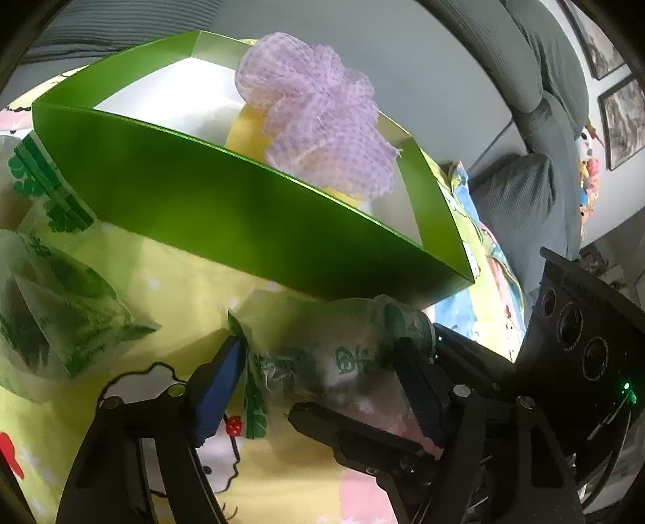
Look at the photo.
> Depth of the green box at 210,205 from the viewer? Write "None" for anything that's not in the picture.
10 cm
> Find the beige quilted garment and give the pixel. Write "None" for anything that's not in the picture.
None
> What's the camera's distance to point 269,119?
11 cm
